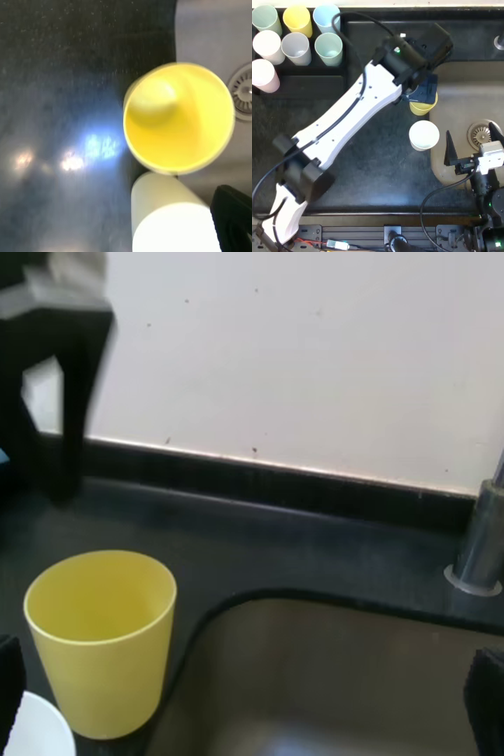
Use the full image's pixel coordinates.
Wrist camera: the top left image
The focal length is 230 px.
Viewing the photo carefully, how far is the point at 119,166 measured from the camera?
249 mm

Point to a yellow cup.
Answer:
(180, 117)

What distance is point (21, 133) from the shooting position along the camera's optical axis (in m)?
0.221

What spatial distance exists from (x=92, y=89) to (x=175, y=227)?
141 mm

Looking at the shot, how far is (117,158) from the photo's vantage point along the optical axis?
0.809 feet

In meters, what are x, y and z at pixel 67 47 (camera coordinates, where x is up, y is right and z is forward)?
(0.075, -0.056, 0.212)

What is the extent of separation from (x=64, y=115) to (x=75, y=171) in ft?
0.207

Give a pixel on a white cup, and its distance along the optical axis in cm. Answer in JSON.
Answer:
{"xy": [167, 217], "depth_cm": 18.4}

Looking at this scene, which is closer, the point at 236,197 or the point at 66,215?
the point at 236,197

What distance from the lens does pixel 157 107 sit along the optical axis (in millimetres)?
234

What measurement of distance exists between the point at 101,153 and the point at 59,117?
0.192ft

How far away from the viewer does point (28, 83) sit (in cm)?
21.2

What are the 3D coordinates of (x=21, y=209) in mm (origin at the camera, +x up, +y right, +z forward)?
(-95, -118, 241)

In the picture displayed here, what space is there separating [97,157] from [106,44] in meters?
0.115

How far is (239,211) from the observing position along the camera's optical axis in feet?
0.271

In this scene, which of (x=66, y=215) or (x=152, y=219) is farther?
(x=66, y=215)

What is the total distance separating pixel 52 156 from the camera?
9.20 inches

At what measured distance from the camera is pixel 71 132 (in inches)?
9.09

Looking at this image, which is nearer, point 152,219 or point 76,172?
point 152,219
